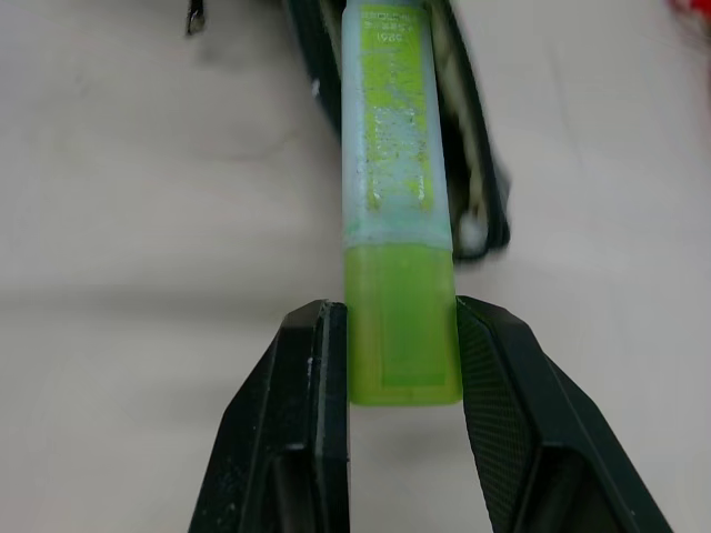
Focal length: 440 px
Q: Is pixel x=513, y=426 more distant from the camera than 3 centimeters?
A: yes
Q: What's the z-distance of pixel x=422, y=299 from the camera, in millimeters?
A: about 93 millimeters
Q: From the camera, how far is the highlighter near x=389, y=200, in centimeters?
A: about 9.9 centimeters
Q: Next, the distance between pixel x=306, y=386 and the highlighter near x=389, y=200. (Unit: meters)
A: about 0.050 meters
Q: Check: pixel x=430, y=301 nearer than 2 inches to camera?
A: no
